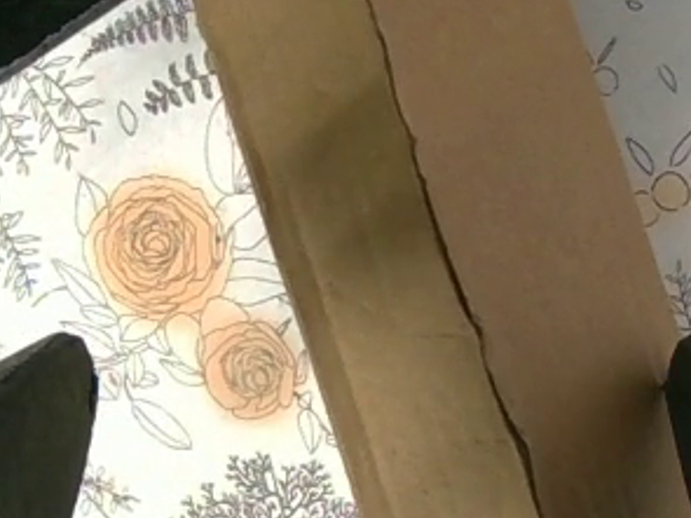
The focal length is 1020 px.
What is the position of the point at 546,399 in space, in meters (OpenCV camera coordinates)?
(0.027, 0.018, 0.133)

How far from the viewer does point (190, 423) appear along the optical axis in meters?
0.281

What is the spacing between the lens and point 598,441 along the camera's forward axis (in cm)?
13.9

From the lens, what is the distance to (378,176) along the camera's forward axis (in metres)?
0.137

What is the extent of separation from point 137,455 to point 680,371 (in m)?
0.181

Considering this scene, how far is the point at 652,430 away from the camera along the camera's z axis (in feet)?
0.491

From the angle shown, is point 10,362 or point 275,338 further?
point 275,338

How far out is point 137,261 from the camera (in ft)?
0.915

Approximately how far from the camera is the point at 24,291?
28.7 cm

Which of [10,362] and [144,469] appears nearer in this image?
[10,362]

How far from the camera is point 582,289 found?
0.146 meters

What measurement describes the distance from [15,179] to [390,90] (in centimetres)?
17.7

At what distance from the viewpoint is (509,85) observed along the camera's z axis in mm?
154

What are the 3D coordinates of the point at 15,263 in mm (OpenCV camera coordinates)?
(-92, 1, 287)

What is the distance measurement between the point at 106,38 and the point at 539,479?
0.626ft

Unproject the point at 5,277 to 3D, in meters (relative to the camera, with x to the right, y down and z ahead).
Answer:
(-0.095, 0.005, 0.288)

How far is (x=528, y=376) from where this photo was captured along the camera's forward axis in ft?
0.434

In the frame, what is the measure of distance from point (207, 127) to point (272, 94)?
0.117 metres

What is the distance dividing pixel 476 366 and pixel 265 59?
59 mm

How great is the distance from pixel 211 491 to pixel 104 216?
81 millimetres
